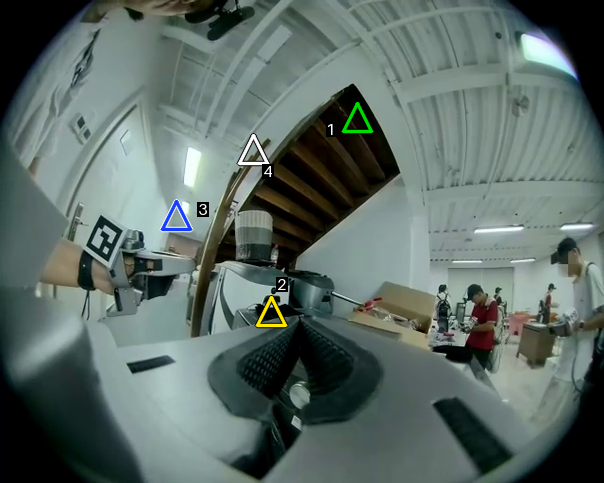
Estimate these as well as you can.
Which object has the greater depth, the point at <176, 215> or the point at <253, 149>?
the point at <176, 215>
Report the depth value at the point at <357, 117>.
roughly 3.4 feet
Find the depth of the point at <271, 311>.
roughly 2.1 feet
